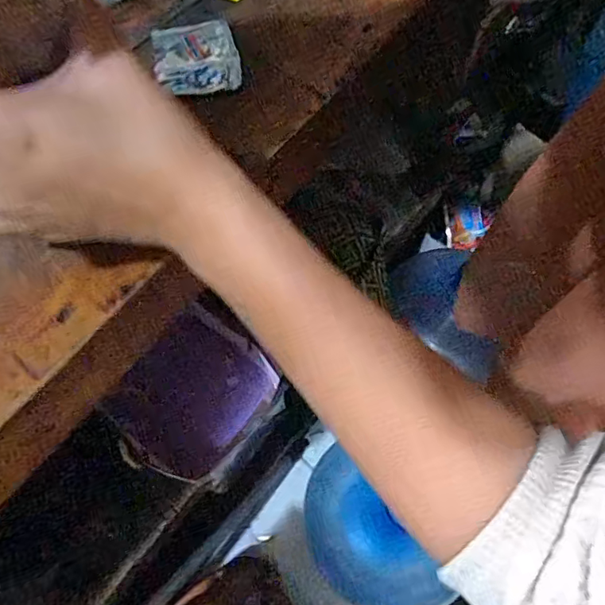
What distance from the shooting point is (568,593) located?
0.589 ft

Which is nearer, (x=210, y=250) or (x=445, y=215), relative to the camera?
(x=210, y=250)

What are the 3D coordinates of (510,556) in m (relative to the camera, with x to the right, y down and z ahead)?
(0.077, 0.094, 0.189)

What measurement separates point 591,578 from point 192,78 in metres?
0.359

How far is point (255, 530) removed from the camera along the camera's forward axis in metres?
1.053

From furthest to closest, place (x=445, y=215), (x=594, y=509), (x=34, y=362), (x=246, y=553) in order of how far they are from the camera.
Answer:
(x=445, y=215), (x=246, y=553), (x=34, y=362), (x=594, y=509)

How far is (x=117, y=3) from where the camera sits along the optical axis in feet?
1.271

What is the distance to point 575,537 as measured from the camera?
18.4cm

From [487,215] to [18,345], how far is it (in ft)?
3.553

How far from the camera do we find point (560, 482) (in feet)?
0.658

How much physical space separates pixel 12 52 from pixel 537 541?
0.848 feet

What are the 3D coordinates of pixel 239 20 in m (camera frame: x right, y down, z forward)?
(-0.047, -0.213, 0.385)

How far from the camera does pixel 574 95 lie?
98.8 cm

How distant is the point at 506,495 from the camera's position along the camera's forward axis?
19.3cm

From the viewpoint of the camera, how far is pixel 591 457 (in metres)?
0.212

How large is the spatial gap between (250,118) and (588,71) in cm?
82.5

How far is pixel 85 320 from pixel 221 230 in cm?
12.3

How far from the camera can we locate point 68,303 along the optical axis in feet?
0.956

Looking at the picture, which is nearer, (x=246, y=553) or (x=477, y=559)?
(x=477, y=559)

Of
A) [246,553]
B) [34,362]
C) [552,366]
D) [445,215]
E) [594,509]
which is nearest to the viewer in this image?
[594,509]

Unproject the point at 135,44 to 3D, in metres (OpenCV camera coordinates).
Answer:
(-0.123, -0.190, 0.376)

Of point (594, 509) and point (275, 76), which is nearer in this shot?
point (594, 509)
